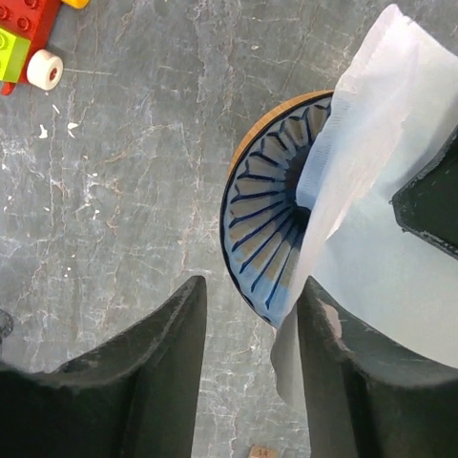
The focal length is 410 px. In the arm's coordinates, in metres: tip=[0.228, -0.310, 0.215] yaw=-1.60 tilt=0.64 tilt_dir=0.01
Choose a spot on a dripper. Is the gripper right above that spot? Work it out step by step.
Dripper: at (264, 218)
Where the gripper would land: (251, 272)
Offset right in the image: about 0.005 m
Offset up in the image: about 0.017 m
Image right, in the arm's axes = (cos(yaw), sin(yaw)) = (cos(-1.60), sin(-1.60)) = (-0.029, -1.000)
Image up, in the arm's axes = (-sin(yaw), cos(yaw)) = (1.000, -0.029)
Move = offset right * image right + offset up * image up = 0.005 * (-0.029, -1.000) + 0.017 * (1.000, -0.029) = (0.017, -0.005) m
Goal = tip + move = (0.228, -0.310) + (0.017, -0.005) = (0.245, -0.315) m
Length of the move = sqrt(0.017^2 + (-0.005)^2) = 0.018 m
Lined up (within 0.02 m)? 0.018 < 0.02, so yes
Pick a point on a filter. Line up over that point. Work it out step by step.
Filter: at (380, 218)
Where the gripper would land: (251, 272)
Offset right in the image: about 0.047 m
Offset up in the image: about 0.021 m
Image right, in the arm's axes = (cos(yaw), sin(yaw)) = (cos(-1.60), sin(-1.60)) = (-0.029, -1.000)
Image up, in the arm's axes = (-sin(yaw), cos(yaw)) = (1.000, -0.029)
Move = offset right * image right + offset up * image up = 0.047 * (-0.029, -1.000) + 0.021 * (1.000, -0.029) = (0.020, -0.048) m
Goal = tip + move = (0.228, -0.310) + (0.020, -0.048) = (0.248, -0.358) m
Length of the move = sqrt(0.020^2 + (-0.048)^2) = 0.052 m
Lined up to begin with (within 0.02 m)? 0.052 >= 0.02, so no
